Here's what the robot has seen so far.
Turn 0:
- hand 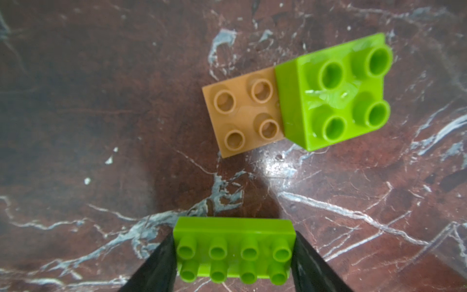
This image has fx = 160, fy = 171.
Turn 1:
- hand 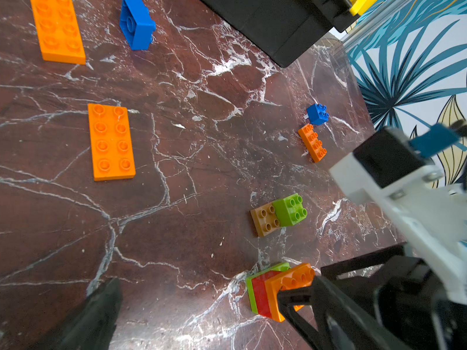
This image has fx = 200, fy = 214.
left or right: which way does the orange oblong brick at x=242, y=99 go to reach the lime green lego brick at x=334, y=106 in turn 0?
right
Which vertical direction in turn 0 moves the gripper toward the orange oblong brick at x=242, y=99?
up
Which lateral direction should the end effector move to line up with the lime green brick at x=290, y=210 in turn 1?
right
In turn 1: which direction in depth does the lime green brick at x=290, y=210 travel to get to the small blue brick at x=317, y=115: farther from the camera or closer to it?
farther
